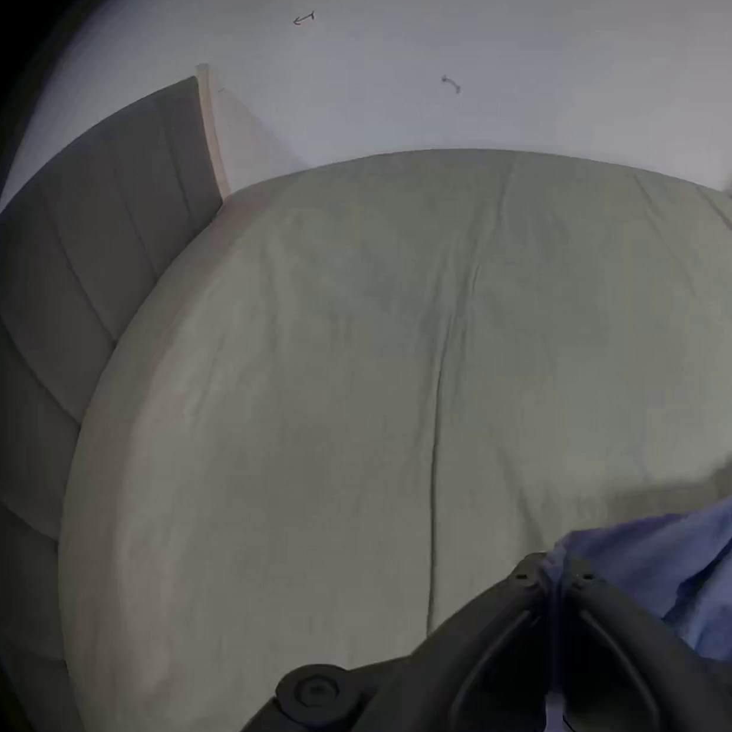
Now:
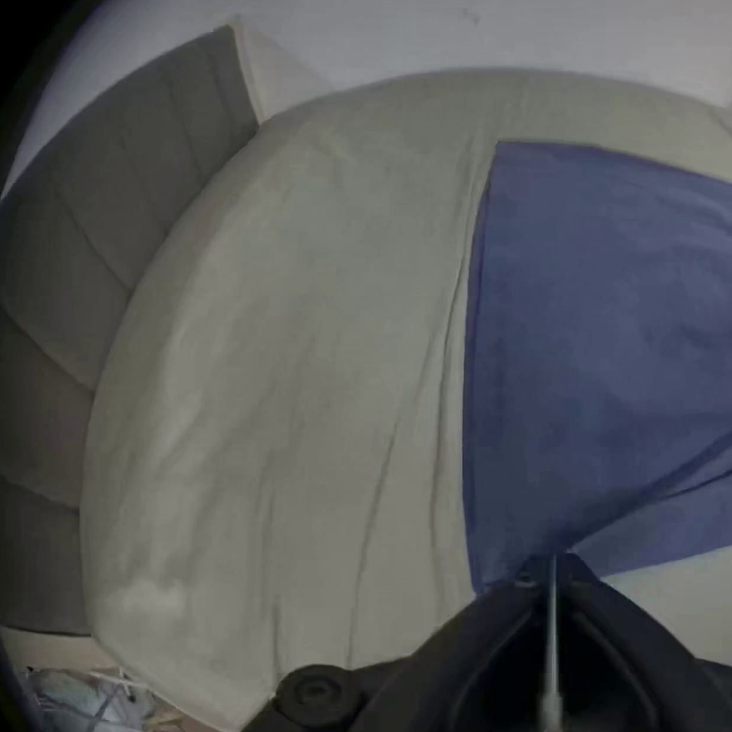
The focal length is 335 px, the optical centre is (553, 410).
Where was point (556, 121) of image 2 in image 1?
[543, 264]
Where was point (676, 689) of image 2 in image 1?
on the gripper
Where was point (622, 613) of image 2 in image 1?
on the gripper
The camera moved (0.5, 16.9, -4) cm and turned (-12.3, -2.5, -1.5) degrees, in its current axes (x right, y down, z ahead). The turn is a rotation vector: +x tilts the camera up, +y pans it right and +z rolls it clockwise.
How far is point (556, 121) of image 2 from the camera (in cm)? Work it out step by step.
In image 1: (543, 264)
Lens distortion: too large to triangulate
Estimated depth ≈ 36.5 cm
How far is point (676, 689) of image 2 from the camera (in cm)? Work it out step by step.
In image 1: it moves with the camera, so can't triangulate
Estimated depth ≈ 4.5 cm
